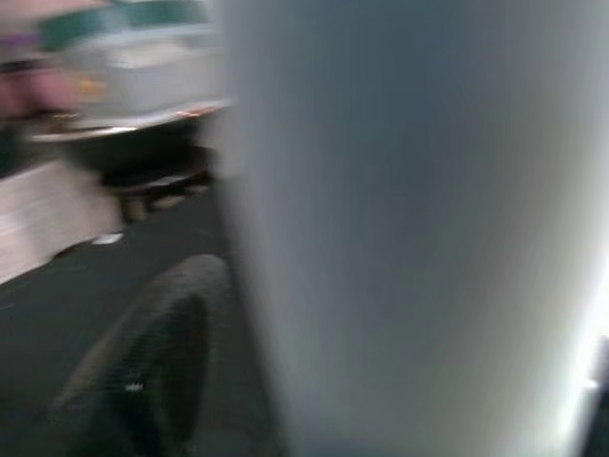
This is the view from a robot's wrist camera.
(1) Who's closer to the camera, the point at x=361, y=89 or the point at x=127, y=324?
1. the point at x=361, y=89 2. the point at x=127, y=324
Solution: 1
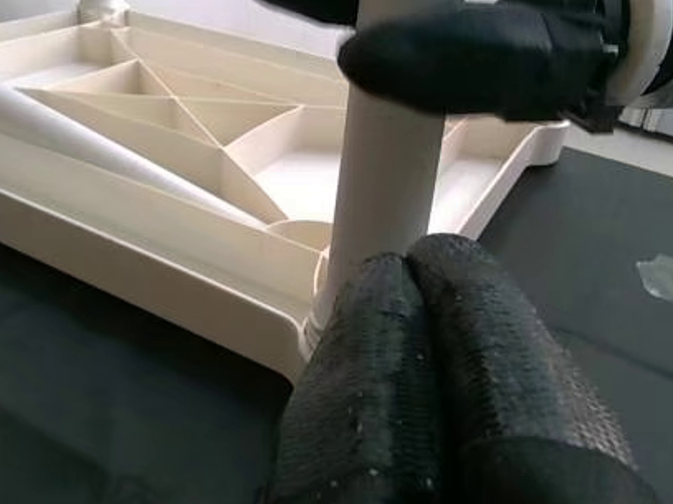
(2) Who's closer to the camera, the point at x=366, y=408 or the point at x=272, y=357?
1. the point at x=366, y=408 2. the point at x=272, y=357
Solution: 1
